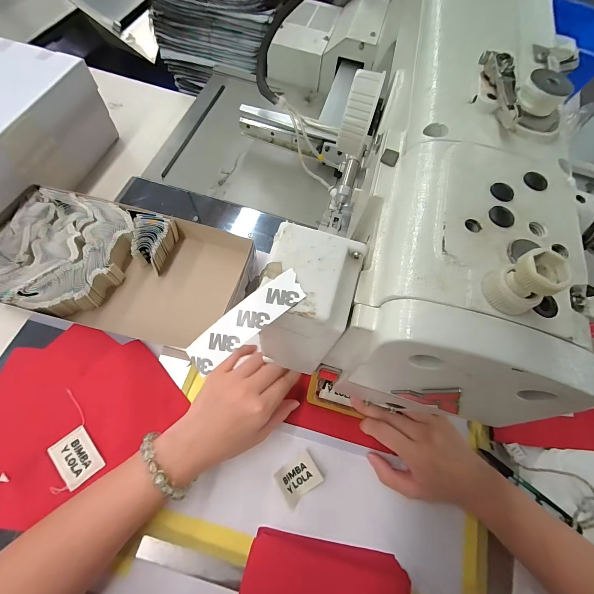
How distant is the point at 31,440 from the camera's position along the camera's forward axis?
11.79 inches

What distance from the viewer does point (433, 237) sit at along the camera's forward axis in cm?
13.4

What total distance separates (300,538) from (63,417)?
27.5cm

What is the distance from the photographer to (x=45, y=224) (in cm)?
37.3

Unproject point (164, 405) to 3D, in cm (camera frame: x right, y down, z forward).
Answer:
(-14.5, 11.9, 32.1)

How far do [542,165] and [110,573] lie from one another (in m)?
0.457

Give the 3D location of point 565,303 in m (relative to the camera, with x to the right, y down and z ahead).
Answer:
(0.115, 0.003, 0.125)

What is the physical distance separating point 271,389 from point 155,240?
244 mm

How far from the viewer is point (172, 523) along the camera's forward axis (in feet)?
0.951

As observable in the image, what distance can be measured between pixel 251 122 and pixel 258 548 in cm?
54.2

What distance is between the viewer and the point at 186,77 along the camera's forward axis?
68.3cm

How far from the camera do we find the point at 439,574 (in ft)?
0.972

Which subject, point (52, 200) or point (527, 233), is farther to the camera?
point (52, 200)

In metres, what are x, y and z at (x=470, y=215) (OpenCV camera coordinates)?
(0.082, -0.038, 0.138)

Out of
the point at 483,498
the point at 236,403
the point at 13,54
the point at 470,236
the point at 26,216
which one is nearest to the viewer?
the point at 470,236

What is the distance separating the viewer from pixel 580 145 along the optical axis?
2.184 ft

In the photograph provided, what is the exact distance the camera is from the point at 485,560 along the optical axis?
299 millimetres

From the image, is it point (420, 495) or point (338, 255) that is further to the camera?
point (420, 495)

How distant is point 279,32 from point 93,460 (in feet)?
2.413

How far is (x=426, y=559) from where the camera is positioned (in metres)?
0.303

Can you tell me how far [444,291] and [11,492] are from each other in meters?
0.415

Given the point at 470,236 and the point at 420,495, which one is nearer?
the point at 470,236

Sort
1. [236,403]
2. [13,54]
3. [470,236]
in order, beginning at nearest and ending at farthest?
1. [470,236]
2. [236,403]
3. [13,54]
